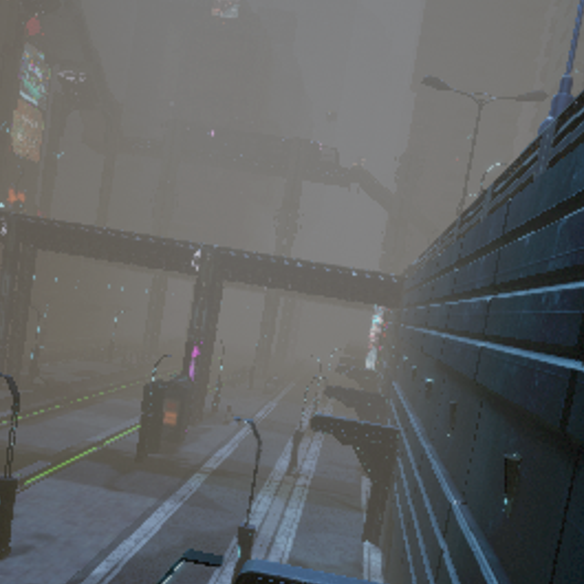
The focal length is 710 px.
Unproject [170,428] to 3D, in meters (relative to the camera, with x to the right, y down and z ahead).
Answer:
(-7.22, 8.30, 41.03)

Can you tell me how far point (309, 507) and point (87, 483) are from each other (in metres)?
10.2

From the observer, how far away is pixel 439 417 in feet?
62.4

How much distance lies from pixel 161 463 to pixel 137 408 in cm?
2116

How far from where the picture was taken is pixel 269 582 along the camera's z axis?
1075cm

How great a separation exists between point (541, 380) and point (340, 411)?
58551 mm

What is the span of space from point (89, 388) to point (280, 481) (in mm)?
26618

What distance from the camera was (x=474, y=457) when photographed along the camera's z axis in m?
13.2

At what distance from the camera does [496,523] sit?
1051cm

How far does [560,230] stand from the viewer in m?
9.48

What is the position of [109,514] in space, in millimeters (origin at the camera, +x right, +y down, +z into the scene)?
(-7154, 8790, 26596)

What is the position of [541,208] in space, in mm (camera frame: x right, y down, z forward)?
(3755, -1189, 10910)

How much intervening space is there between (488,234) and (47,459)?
87.6ft

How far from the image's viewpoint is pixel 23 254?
51.0 meters

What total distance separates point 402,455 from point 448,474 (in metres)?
9.76

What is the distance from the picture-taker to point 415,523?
18.4 m

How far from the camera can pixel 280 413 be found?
59.1m

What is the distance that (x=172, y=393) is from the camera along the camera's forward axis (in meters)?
41.1
